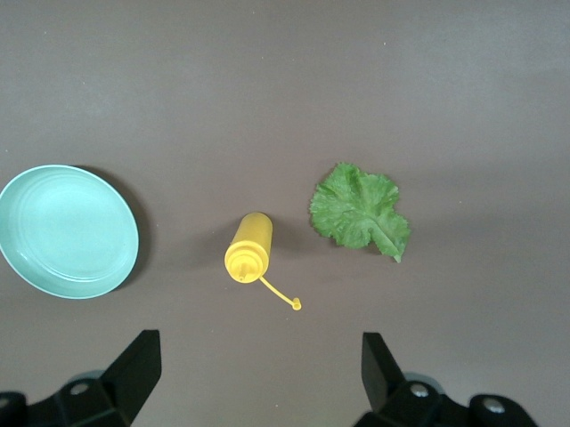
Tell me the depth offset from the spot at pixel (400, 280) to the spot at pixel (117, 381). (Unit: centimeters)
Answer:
-41.5
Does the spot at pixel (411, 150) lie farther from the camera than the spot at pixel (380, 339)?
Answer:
yes
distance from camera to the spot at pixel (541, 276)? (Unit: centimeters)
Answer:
52.8
